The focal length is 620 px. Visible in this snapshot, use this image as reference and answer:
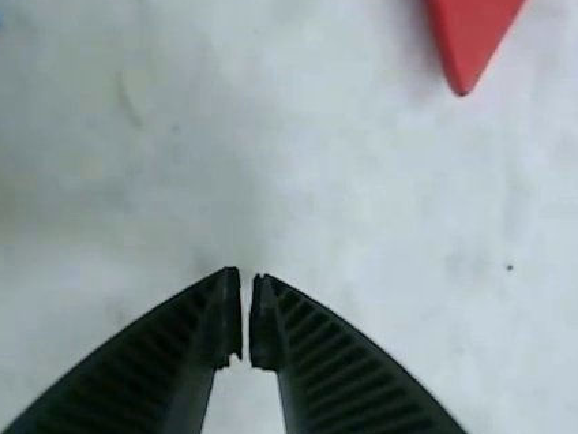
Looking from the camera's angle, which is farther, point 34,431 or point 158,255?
point 158,255

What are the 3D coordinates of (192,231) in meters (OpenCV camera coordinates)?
(-0.021, 0.003, 0.135)

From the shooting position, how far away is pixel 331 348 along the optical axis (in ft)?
0.342

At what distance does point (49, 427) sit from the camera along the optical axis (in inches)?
3.43

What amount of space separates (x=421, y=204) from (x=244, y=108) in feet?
0.140

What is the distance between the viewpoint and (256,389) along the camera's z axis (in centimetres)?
15.7

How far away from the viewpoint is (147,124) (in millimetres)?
124

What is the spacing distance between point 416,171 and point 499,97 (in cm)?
2.1

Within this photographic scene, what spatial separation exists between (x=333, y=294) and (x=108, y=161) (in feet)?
0.189

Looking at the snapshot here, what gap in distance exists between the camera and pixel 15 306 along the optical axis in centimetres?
14.3

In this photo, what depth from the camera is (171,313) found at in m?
0.112

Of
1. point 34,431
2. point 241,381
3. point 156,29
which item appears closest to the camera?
point 34,431

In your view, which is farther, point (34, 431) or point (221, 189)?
point (221, 189)

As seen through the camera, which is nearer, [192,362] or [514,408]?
[192,362]

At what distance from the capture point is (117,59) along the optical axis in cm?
11.8

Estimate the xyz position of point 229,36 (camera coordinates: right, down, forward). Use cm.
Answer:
(-1.1, -3.4, 11.6)

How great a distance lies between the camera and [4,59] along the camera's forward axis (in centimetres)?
11.5

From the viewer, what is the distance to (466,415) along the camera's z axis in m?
0.159

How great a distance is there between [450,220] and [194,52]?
0.064 meters

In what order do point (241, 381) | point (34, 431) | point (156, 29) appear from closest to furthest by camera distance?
point (34, 431) < point (156, 29) < point (241, 381)

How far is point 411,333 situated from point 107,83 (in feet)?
0.288

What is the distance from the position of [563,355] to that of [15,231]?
0.129 m

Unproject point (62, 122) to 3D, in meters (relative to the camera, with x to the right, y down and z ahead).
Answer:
(-0.046, -0.019, 0.123)
